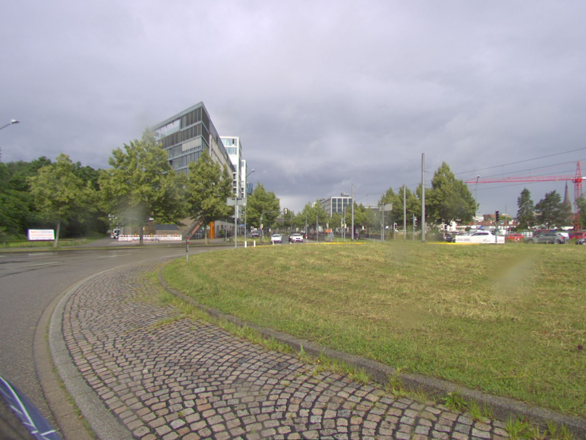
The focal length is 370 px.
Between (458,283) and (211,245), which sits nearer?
(458,283)

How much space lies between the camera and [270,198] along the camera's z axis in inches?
3031

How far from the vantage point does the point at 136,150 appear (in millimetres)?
41365

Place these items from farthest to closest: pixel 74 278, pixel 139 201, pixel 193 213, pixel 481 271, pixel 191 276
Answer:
pixel 193 213
pixel 139 201
pixel 74 278
pixel 191 276
pixel 481 271

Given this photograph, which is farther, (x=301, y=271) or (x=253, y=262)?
(x=253, y=262)

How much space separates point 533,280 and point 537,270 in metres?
1.79

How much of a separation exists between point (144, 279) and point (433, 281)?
7594mm

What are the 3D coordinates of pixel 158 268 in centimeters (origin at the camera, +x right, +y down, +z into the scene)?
(-478, 167, 1322)

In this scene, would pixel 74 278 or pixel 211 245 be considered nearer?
pixel 74 278

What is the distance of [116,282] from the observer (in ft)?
32.5

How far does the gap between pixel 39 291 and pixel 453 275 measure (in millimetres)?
10175

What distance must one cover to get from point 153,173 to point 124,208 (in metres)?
4.93

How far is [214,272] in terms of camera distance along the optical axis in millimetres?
10648

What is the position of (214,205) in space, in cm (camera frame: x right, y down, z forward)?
(-995, -186, 4705)

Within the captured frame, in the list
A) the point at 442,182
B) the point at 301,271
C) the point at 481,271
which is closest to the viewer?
the point at 481,271

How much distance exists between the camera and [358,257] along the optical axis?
556 inches

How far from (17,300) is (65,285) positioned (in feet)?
6.83

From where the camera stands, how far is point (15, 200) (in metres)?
60.6

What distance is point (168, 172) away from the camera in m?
46.2

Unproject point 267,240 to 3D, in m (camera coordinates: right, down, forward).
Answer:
(-4.50, 3.65, 66.14)

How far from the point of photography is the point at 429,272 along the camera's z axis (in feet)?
30.0

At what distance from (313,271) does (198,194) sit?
1539 inches

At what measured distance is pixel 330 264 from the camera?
11934 mm
